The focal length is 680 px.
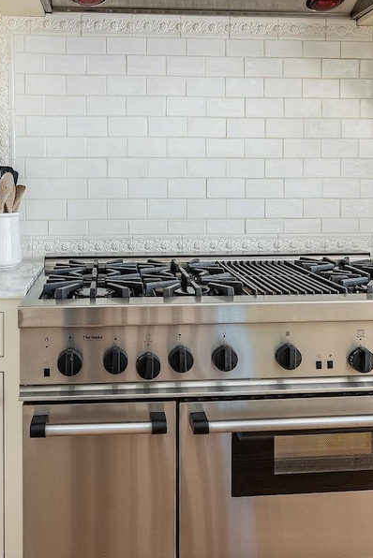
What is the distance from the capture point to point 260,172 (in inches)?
104

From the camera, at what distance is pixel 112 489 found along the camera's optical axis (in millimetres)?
1920

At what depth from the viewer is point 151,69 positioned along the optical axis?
2.56m

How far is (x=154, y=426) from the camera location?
183 cm

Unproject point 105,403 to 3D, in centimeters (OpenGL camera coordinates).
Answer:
(-22, -33, -189)

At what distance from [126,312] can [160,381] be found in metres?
0.22

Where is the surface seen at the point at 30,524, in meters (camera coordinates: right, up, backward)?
(-0.42, -0.65, -1.93)

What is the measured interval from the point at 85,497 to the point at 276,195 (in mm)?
1329

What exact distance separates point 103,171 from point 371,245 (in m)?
1.10

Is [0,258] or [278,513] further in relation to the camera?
[0,258]

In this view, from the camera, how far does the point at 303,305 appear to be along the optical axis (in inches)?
72.6

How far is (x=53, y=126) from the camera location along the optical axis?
2568mm

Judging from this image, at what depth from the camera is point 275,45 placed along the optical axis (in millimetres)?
2574

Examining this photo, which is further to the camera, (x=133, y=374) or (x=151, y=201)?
(x=151, y=201)

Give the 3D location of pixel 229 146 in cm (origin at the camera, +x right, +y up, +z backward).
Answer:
(17, 52, -262)

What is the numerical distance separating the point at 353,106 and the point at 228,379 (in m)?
1.34

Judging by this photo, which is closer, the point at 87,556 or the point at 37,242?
the point at 87,556

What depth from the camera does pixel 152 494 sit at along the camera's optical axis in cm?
192

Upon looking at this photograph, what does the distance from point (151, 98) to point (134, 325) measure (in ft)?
3.59

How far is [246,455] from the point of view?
1.92 metres

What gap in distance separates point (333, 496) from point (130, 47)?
5.64ft
